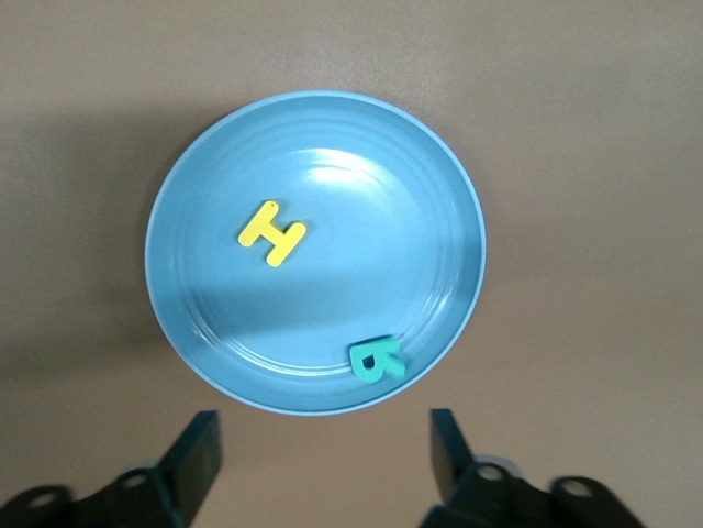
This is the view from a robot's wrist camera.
hand lateral shift for the blue plate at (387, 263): Right by 3.3 cm.
fingers to the blue plate forward along the tool axis: 11.6 cm.
vertical TCP jog to the blue plate in wrist frame: Up by 4.8 cm.
